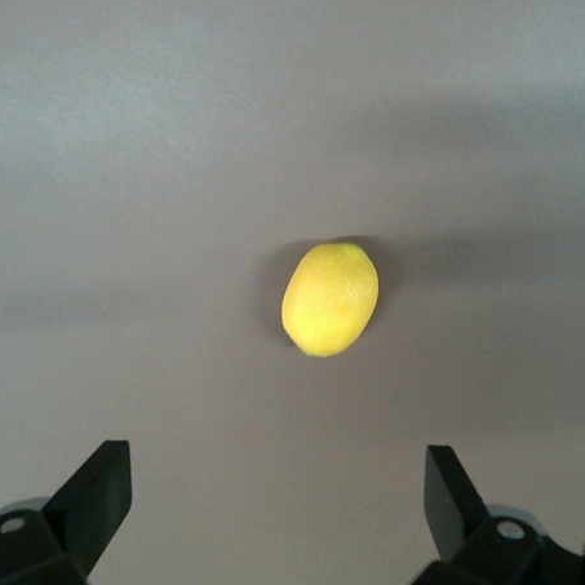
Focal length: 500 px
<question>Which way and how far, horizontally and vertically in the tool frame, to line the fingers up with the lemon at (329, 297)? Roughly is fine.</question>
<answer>0.02 meters right, 0.04 meters up.</answer>
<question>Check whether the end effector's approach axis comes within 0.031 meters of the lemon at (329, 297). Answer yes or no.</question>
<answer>No.</answer>
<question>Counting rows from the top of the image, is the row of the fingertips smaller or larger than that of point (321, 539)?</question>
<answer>Smaller.</answer>
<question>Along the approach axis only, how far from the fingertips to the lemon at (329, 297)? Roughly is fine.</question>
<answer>0.17 meters.</answer>
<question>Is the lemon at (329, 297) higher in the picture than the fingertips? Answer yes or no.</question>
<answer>Yes.</answer>
